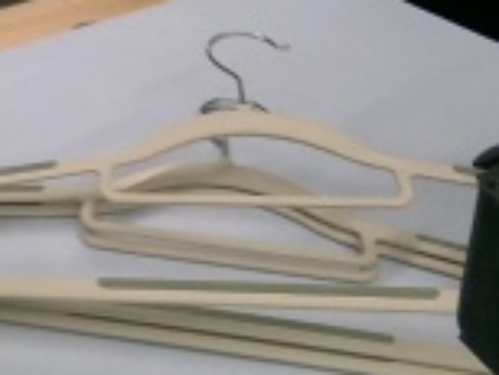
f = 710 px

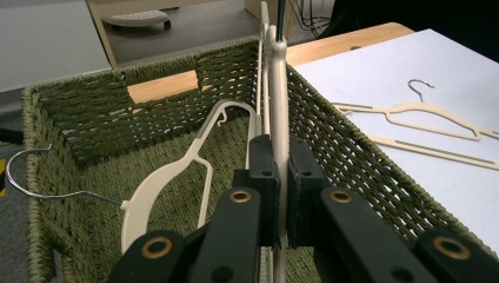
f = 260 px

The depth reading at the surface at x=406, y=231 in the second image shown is 0.22 m.
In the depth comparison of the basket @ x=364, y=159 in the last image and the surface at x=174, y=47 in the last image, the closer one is the basket @ x=364, y=159 in the last image.
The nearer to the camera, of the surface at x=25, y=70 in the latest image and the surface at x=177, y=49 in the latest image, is the surface at x=25, y=70 in the latest image.
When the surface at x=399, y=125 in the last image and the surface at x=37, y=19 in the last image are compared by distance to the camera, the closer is the surface at x=399, y=125 in the last image.
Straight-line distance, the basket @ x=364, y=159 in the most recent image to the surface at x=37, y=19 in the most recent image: 1.35 m.
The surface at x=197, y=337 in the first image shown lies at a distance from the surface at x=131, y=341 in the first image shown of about 0.03 m.
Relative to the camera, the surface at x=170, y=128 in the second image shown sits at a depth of 0.35 m.
